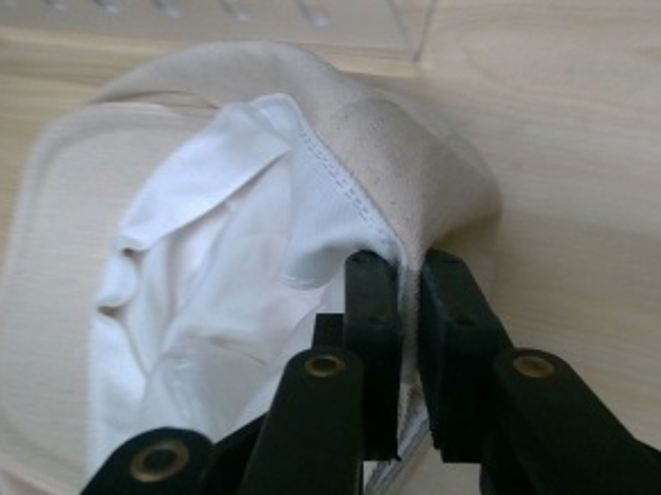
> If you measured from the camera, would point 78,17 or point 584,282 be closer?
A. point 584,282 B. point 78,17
A
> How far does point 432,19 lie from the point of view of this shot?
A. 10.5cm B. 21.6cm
B
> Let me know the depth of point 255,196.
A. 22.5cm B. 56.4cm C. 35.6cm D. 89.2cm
A
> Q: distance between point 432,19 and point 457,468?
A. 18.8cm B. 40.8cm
A
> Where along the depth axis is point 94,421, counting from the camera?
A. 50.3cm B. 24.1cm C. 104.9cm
B
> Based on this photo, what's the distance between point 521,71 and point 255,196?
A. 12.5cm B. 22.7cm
A
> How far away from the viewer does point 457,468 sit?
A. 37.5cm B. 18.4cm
B
